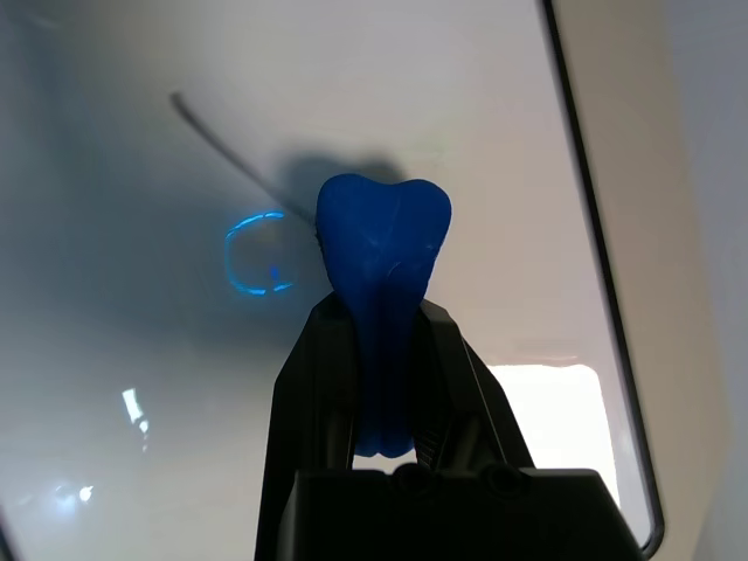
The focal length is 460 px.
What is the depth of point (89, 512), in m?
0.154
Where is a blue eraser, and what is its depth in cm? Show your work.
Location: (385, 253)
Edges: (364, 455), (386, 184)
Span in pixels = sqrt((386 - 364)^2 + (455 - 184)^2) = 272 px
Physical span: about 7.2 cm
Distance = focal length * physical span / span in pixels = 460 * 7.2 / 272 = 12.2 cm
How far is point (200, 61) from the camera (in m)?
0.139
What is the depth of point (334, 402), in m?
0.085
